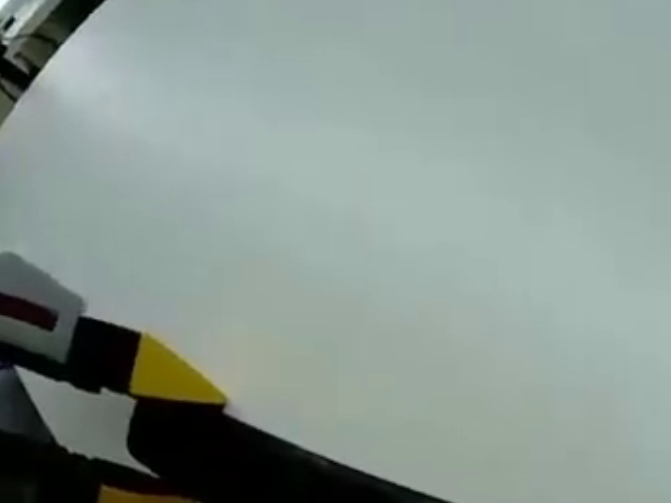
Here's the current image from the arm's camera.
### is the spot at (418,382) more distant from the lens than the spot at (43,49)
nope

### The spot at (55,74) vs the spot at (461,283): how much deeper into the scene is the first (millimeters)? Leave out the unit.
298

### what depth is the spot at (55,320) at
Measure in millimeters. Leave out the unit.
100

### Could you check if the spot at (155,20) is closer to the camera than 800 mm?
yep

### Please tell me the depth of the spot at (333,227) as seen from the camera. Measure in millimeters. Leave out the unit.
171

